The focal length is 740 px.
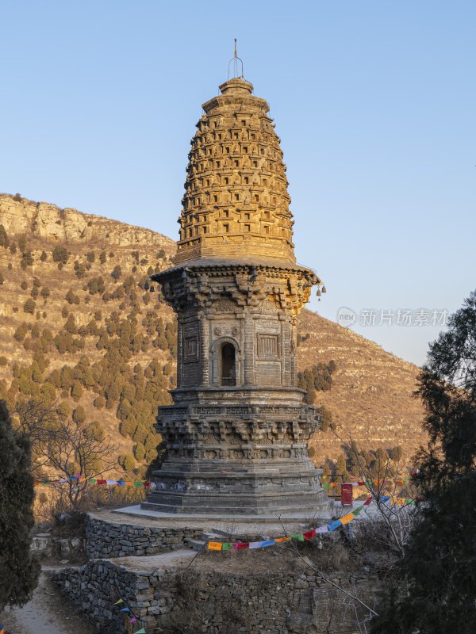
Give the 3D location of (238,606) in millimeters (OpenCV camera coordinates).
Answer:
(9, 6813, 17391)

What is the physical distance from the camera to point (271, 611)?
57.6 feet

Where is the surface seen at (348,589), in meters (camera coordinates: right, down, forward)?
(2.72, 6.69, 18.17)

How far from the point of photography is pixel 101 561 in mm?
19766

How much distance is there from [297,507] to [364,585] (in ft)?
17.4

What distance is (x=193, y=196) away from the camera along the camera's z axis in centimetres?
2689

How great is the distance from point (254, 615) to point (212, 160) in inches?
621

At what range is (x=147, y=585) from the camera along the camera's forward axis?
17.5m

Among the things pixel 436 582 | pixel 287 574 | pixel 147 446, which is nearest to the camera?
pixel 436 582

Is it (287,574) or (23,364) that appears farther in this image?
(23,364)

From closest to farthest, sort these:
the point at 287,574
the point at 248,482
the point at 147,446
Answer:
the point at 287,574
the point at 248,482
the point at 147,446

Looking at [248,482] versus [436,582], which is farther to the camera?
[248,482]

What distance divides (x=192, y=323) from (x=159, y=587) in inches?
419

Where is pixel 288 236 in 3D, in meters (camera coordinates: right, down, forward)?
(1.84, -2.94, 27.02)

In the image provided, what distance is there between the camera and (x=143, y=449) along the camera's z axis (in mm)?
66875

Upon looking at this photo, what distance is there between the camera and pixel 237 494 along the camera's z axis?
23500 mm

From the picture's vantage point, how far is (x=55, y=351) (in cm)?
7931

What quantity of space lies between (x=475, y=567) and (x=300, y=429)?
1500cm

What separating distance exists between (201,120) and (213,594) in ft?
56.8

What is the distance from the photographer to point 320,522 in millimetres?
21000

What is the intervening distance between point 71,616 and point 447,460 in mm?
13571

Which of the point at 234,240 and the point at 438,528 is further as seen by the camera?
the point at 234,240

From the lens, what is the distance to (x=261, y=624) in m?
17.5
